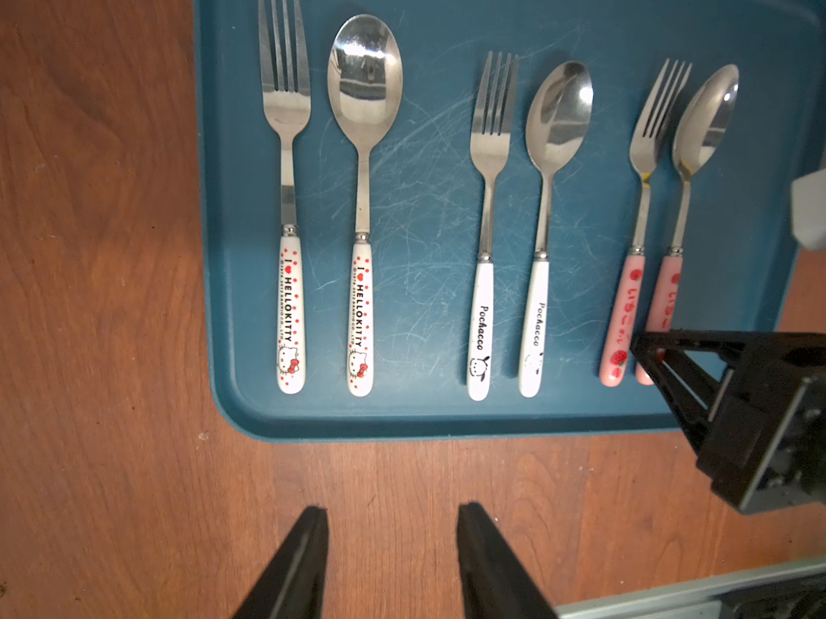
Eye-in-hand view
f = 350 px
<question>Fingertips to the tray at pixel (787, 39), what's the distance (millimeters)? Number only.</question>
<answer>336</answer>
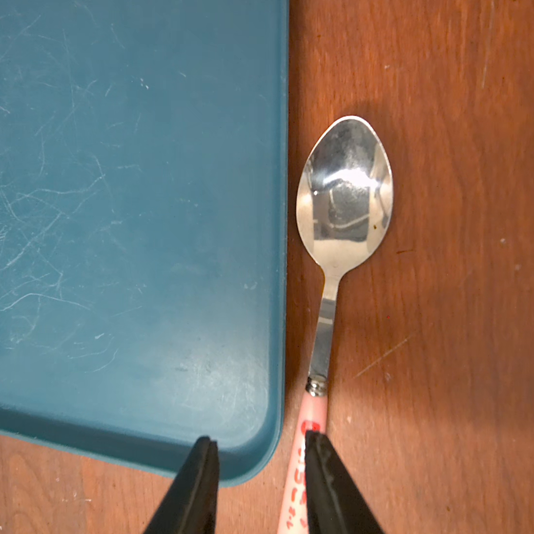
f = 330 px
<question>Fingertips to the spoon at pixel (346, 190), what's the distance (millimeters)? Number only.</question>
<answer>83</answer>
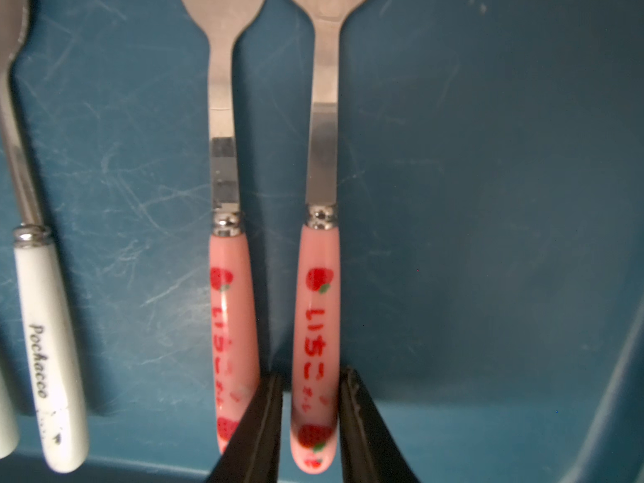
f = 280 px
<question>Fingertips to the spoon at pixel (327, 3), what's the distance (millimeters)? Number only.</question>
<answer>106</answer>
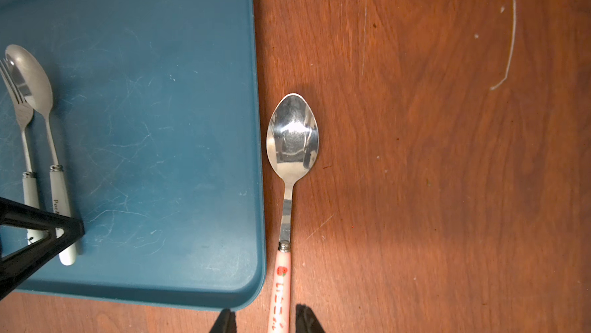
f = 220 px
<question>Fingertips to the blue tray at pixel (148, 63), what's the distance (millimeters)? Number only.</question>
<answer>191</answer>
